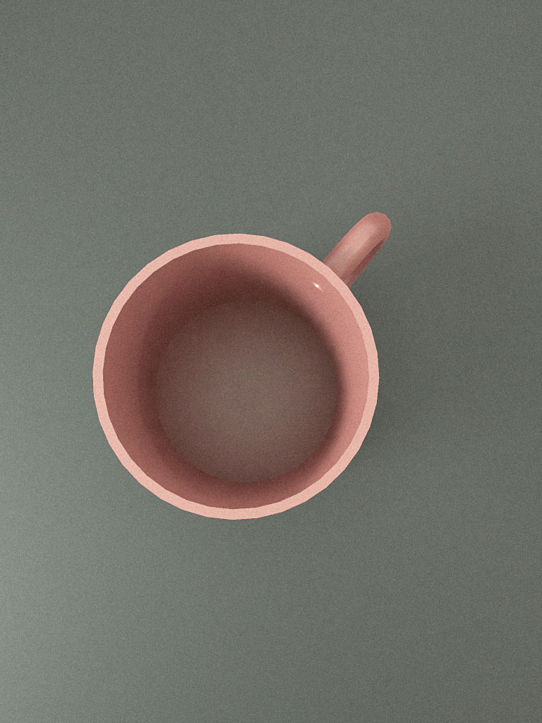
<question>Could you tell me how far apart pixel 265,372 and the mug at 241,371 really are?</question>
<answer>Somewhere around 0.011 metres.</answer>
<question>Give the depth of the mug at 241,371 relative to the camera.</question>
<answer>That's 0.346 metres.</answer>
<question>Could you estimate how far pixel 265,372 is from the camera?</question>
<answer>Approximately 0.346 metres.</answer>
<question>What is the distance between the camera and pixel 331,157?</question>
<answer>It's 0.358 metres away.</answer>
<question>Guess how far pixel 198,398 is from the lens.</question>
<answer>Maybe 0.345 metres.</answer>
